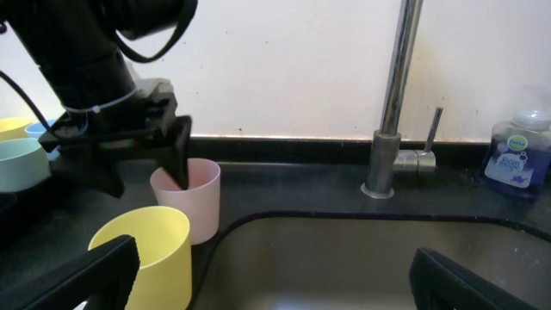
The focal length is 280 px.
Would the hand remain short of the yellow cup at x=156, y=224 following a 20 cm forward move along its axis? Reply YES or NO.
NO
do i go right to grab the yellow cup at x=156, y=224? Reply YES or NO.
NO
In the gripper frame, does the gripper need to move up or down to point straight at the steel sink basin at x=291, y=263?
The gripper should go down.
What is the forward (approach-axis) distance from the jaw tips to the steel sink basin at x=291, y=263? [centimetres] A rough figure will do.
The steel sink basin at x=291, y=263: 16 cm.
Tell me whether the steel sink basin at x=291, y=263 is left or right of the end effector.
It's right for the steel sink basin at x=291, y=263.
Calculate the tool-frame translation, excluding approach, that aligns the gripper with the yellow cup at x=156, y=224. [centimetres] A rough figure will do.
Go 11 cm left and 10 cm down.
